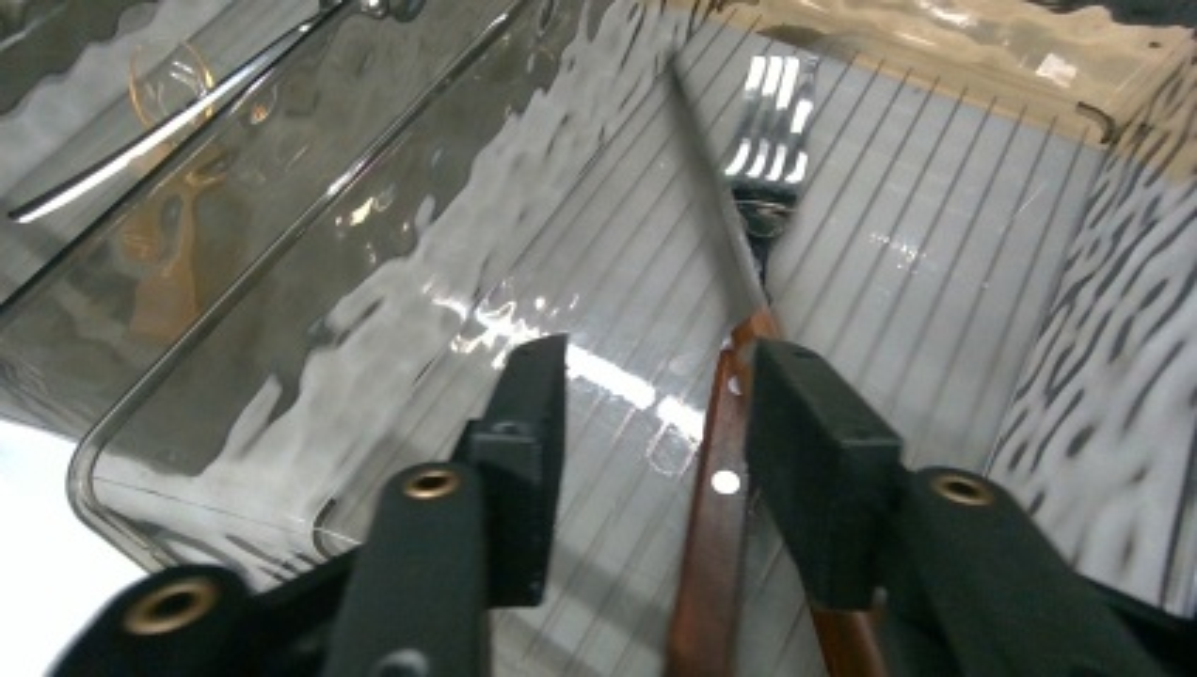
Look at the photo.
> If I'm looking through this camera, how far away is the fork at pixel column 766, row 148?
21cm
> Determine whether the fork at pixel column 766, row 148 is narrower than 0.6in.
no
